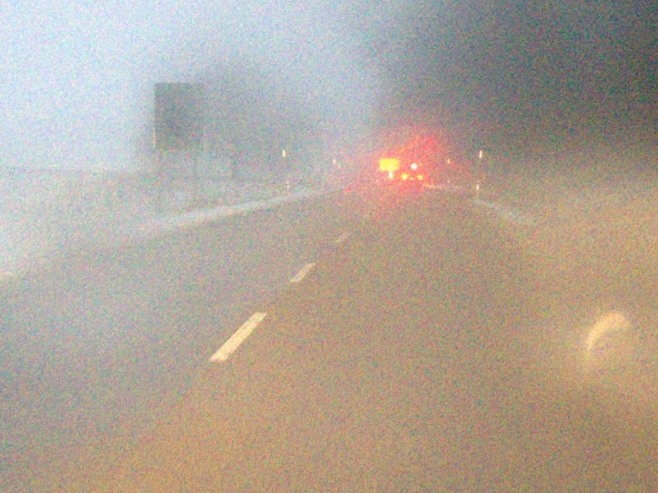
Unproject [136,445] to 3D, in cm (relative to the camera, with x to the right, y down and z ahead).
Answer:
(-98, 97, 709)

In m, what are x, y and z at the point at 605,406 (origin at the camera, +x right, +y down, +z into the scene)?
(1.71, 0.95, 8.32)

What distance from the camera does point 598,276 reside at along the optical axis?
1712 centimetres

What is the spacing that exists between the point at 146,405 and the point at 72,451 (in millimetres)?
1218

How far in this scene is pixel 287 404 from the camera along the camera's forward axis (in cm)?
831

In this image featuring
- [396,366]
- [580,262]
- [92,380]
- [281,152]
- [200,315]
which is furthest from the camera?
[281,152]

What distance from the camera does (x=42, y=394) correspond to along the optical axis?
8.62 meters

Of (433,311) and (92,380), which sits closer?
(92,380)

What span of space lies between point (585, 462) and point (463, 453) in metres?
0.67

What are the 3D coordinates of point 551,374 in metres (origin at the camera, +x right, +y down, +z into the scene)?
(1.56, 0.86, 9.47)

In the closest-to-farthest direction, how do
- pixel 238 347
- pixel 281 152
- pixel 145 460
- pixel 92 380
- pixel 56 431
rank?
pixel 145 460, pixel 56 431, pixel 92 380, pixel 238 347, pixel 281 152

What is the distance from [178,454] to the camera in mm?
7174

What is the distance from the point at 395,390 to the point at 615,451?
1.98 metres

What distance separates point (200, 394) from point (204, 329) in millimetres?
2781

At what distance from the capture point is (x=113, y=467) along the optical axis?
6.77 meters

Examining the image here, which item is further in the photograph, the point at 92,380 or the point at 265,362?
the point at 265,362

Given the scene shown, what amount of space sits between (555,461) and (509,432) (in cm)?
73

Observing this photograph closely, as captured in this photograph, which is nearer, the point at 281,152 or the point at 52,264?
the point at 52,264

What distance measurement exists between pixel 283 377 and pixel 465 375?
128 cm

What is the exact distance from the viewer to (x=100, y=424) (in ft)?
25.2

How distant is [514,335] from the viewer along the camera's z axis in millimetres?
11596

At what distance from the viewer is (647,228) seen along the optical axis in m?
15.0

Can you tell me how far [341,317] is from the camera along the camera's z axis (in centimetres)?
1262
